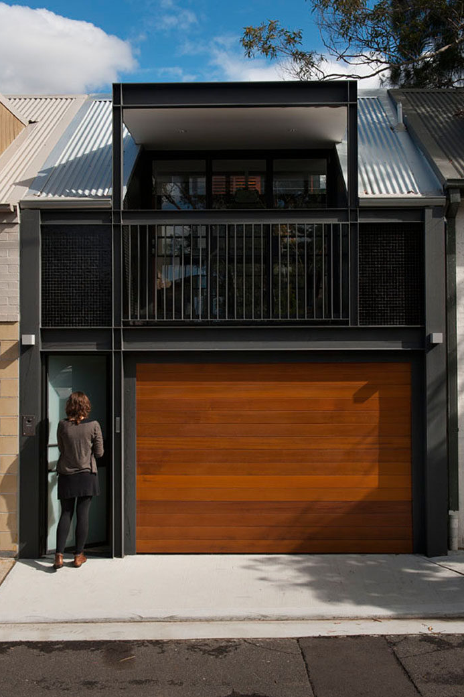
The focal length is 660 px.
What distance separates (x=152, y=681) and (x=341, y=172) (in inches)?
235

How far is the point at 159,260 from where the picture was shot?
309 inches

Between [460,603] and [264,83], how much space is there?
214 inches

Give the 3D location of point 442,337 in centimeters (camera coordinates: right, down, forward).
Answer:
(226, -12, 710)

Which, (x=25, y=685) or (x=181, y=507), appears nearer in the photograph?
(x=25, y=685)

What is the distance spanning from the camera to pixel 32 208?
23.4 feet

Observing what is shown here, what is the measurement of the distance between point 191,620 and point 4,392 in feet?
10.3

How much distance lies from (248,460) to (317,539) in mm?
1111

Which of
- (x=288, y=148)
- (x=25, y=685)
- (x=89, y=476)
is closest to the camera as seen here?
(x=25, y=685)

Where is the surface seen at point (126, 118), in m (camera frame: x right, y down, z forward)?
(-1.21, -2.63, 7.60)

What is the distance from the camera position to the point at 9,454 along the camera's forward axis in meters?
7.07

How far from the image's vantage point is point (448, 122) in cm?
918

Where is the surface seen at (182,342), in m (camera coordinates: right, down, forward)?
(-0.53, -0.07, 7.18)

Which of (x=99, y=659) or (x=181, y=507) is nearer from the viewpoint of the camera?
(x=99, y=659)

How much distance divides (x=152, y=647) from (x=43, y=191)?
4.91 m

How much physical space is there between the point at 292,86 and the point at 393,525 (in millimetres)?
4802

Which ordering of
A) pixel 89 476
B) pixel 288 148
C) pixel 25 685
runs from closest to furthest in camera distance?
pixel 25 685 → pixel 89 476 → pixel 288 148

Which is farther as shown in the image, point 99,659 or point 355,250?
point 355,250

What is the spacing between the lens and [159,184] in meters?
8.71

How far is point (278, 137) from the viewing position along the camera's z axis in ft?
27.1

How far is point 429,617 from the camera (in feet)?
18.1

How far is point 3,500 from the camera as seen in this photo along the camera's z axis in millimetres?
7044

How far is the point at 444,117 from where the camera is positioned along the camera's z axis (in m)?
9.33
